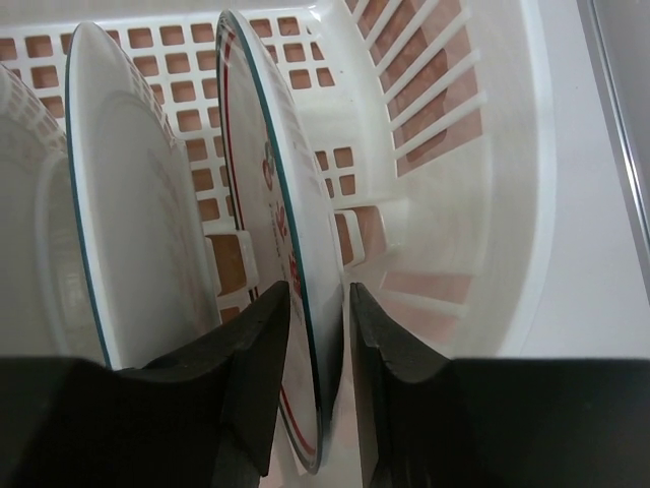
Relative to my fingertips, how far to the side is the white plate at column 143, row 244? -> Left 0.045 metres.
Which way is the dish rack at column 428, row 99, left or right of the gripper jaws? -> Right.
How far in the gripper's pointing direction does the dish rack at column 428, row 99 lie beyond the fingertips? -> 0.146 metres.
